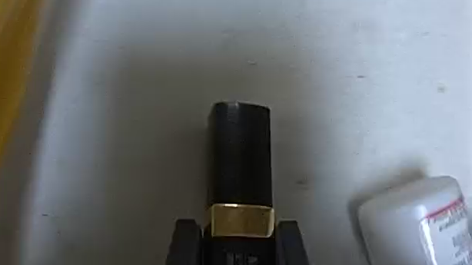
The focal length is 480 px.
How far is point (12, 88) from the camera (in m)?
0.11
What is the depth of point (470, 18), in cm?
20.0
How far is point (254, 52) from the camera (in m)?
0.16
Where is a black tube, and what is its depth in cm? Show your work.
Position in the image: (239, 205)
Edges: (204, 236), (272, 236)
Size in pixels = 272 - 204 = 68 px
True size: about 1.6 cm
Distance from the camera = focal length * true size / size in pixels = 480 * 1.6 / 68 = 11.3 cm
